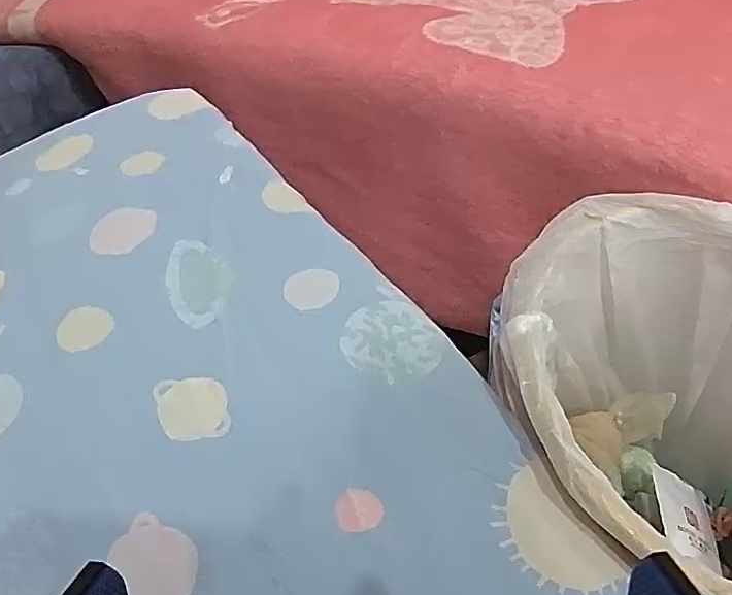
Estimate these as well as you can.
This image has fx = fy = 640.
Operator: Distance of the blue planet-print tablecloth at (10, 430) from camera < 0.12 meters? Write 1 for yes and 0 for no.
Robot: 0
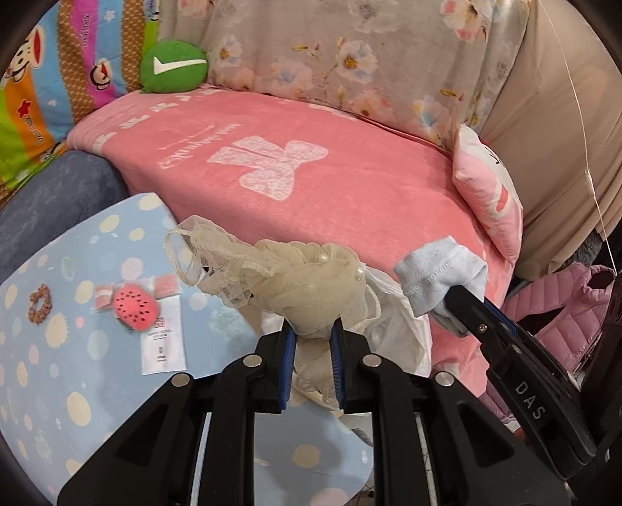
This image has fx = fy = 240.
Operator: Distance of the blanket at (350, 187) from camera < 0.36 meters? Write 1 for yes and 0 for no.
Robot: 0
